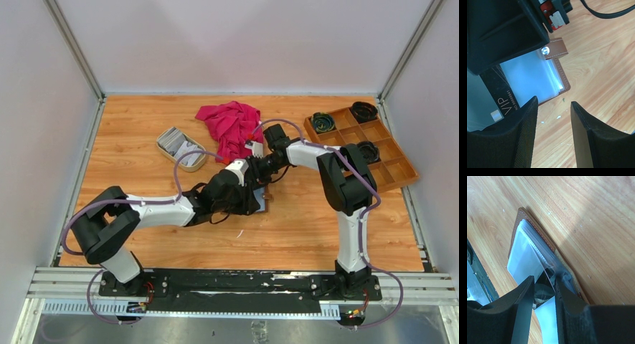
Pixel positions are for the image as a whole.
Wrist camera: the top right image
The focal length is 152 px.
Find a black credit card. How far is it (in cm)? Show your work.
Pixel: (496, 89)
Opposite edges: (491, 95), (509, 85)
Size in pixels = √((509 - 491)² + (95 - 85)²) = 21 px
Physical size ≈ 2.1 cm
Distance from the camera = focal length × physical size / size in pixels = 152 × 2.1 / 21 = 15.2 cm
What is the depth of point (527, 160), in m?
0.095
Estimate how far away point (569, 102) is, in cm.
22.5
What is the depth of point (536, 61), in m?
0.169
